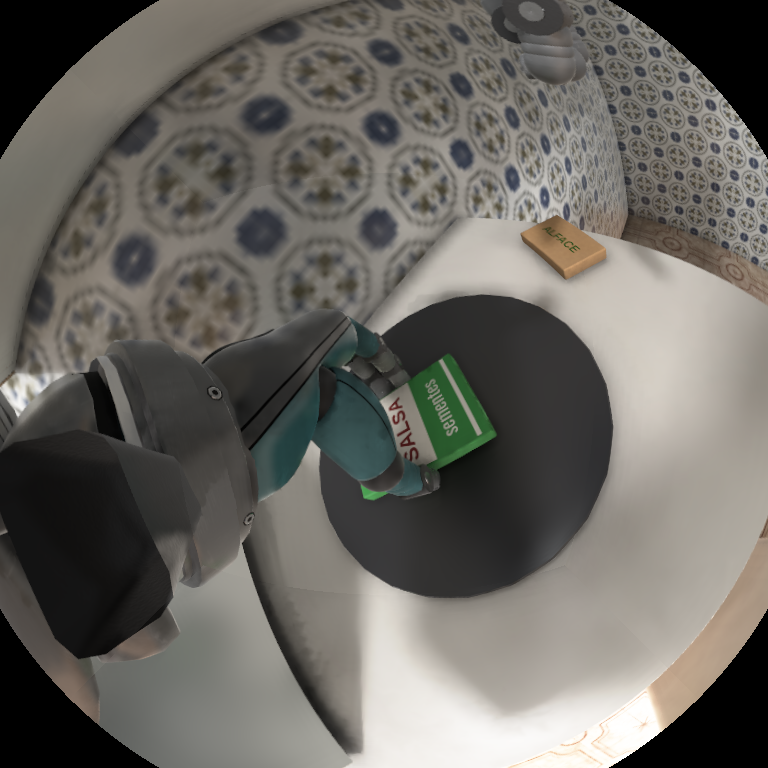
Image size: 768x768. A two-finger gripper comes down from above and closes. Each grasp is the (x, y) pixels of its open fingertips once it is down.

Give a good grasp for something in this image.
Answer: [[517, 251], [576, 224]]

